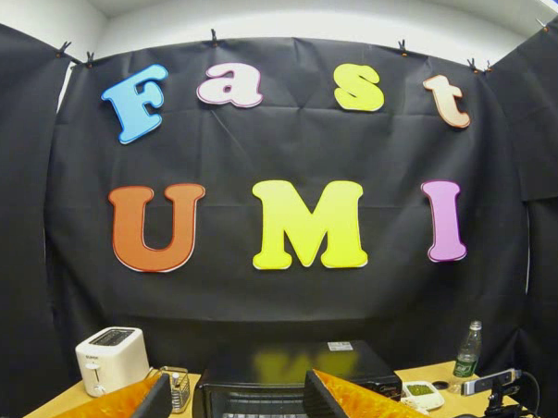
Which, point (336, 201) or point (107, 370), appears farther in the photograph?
point (336, 201)

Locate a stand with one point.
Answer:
(497,408)

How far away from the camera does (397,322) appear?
74.7cm

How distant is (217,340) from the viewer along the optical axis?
70.0 centimetres

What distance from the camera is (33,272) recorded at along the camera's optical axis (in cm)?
60.6

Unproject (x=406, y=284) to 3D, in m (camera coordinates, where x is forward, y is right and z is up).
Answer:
(0.770, 0.373, -0.230)

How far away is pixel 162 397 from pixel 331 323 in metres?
0.70

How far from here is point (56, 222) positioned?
70.7 cm

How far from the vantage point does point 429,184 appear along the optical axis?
833mm

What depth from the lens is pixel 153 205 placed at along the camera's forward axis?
0.78 m

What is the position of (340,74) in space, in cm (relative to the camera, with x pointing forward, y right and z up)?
(95.0, 23.0, 55.3)

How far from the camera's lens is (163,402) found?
10.3cm

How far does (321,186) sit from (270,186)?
0.474 ft

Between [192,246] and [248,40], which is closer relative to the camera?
[192,246]

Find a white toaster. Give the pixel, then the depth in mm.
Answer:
[111,360], 437 mm

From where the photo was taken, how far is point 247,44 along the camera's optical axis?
3.110 ft

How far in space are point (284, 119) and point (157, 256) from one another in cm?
59.0

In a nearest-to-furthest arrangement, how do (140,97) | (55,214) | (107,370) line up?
(107,370)
(55,214)
(140,97)

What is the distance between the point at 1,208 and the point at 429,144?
129.3 cm
